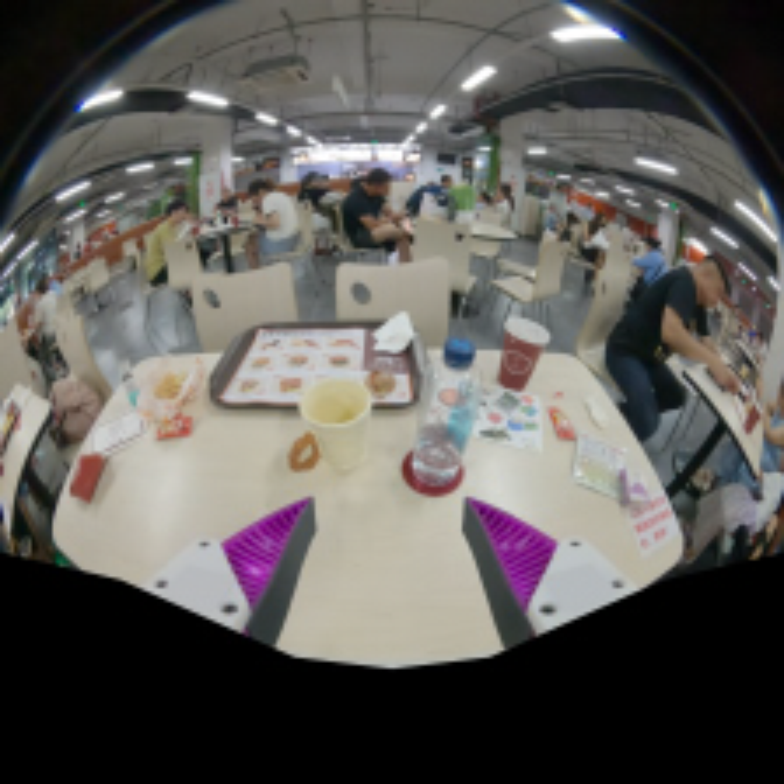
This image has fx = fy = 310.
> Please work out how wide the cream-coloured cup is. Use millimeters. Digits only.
67
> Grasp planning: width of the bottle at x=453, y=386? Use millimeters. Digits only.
56
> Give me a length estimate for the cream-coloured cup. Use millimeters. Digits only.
119
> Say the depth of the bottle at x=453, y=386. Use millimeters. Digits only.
302
